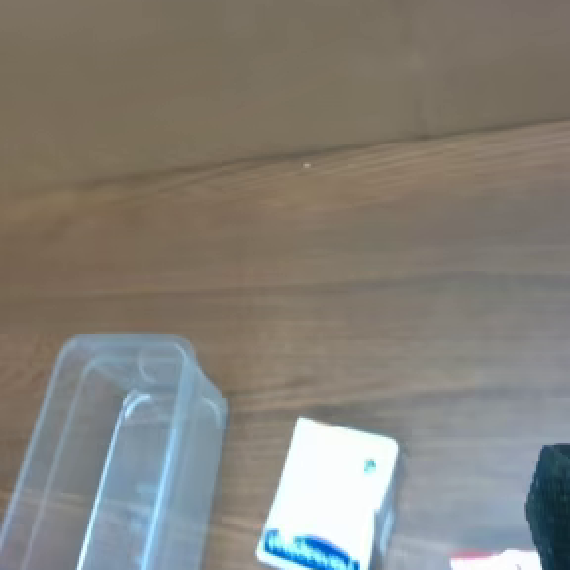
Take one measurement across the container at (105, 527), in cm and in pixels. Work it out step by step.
Physical span ≈ 15.6 cm
Opposite edges: (24, 460), (213, 493)
Span in the image = √((213 - 24)² + (493 - 460)²) = 192 px
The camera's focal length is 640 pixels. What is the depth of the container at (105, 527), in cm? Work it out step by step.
Depth = focal length × physical span / span in the image = 640 × 15.6 / 192 = 52.0 cm
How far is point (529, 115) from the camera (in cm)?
59.1
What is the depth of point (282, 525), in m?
0.46
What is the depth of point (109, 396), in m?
0.60
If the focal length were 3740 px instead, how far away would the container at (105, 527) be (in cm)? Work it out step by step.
Depth = focal length × physical span / span in the image = 3740 × 15.6 / 192 = 303.9 cm
